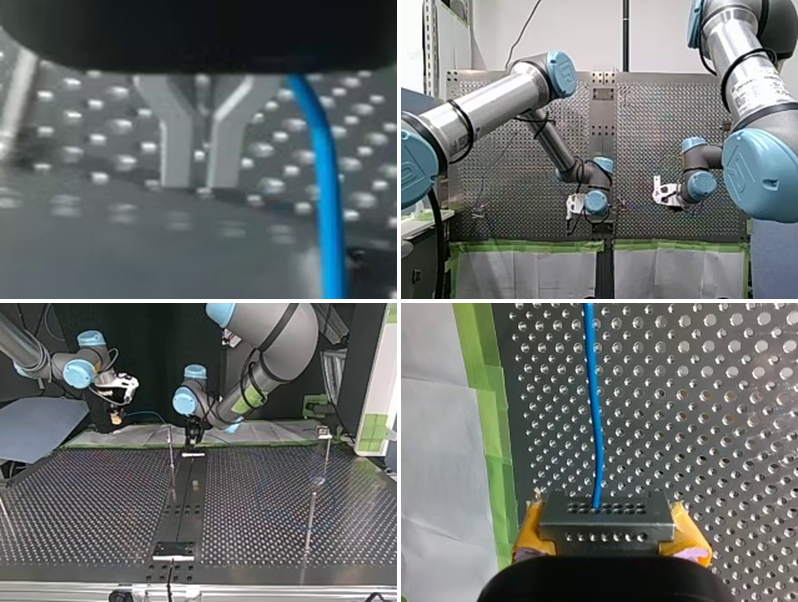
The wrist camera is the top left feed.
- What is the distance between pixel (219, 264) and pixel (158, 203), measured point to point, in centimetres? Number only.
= 3.0
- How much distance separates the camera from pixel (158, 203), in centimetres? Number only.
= 26.7
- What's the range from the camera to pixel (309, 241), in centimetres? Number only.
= 28.0
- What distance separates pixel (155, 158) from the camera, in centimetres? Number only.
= 28.4
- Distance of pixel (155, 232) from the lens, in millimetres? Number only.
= 257
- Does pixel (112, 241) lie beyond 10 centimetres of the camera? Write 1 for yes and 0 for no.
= 1
